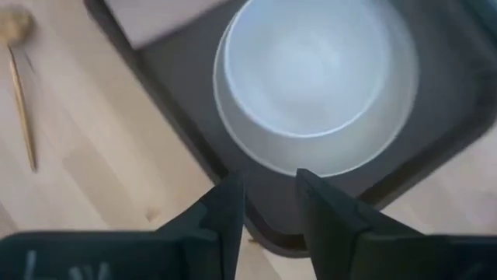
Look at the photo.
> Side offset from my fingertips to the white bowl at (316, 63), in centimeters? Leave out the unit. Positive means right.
+6.9
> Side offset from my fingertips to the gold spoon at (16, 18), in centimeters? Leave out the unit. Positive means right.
-29.9
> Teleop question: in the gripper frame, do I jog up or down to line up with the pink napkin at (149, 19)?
up
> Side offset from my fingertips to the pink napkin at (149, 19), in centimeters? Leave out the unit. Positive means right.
-13.2
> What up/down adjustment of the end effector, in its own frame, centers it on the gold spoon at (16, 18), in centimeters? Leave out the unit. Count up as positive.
+8.8
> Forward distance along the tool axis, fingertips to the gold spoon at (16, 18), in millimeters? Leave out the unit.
246
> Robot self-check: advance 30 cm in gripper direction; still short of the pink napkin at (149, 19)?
no
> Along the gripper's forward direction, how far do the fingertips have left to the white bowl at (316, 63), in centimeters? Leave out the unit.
20.4
